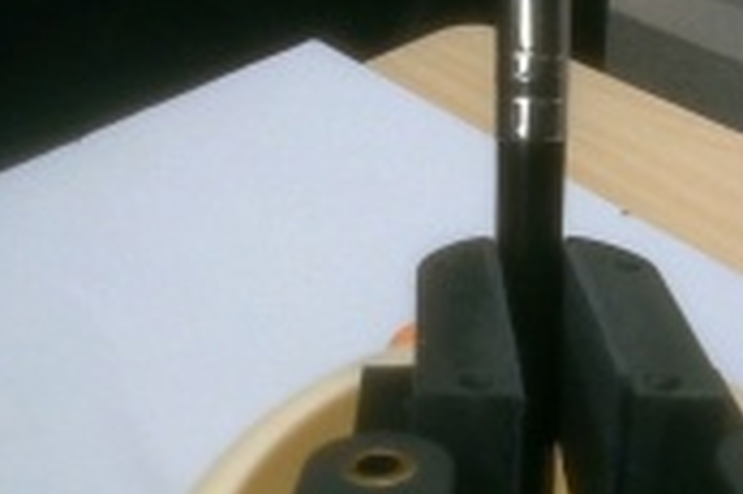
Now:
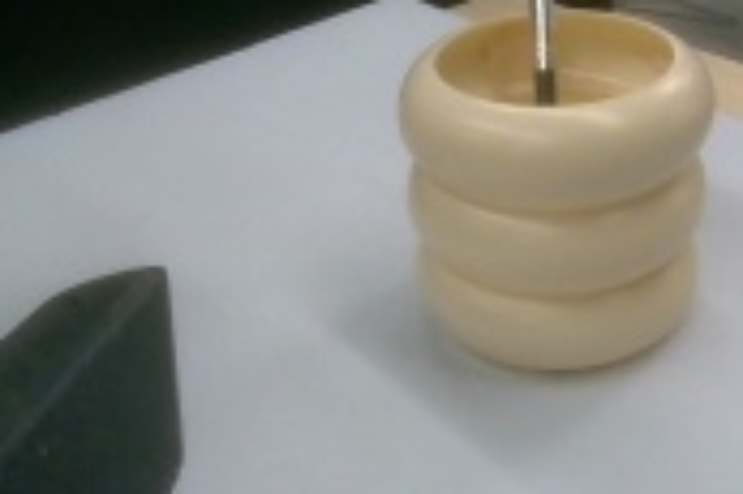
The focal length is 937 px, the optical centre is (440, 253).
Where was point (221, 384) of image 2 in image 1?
out of view
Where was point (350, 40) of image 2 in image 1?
[230, 127]
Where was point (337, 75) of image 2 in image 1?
[199, 198]
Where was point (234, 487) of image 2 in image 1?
out of view
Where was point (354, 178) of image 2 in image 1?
[184, 451]
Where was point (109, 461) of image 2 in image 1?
on the gripper
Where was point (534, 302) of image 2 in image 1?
out of view
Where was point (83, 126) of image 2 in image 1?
out of view
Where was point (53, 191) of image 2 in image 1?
out of view
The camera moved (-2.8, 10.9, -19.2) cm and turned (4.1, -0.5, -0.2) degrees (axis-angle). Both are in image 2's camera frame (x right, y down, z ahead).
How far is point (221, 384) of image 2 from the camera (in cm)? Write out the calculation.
In image 1: out of view, so can't triangulate
Depth ≈ 33.3 cm
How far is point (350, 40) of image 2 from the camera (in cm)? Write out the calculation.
In image 1: (230, 127)
Lens distortion: small
Corrected for the turn = (230, 127) rotated by (-4.1, 0.5, 0.2) degrees = (240, 194)
Parallax in y = 194 − 40 = 154 px
Pixels from centre = 194 − 253 = -59 px
Depth = (focal length × move down − pixels from centre × move ahead) ÷ parallax = (937 × 10.9 − (-59) × (-19.2)) ÷ 154 = (10213.3 − 1132.8) ÷ 154 = 9080.5 ÷ 154 = 59.0 cm
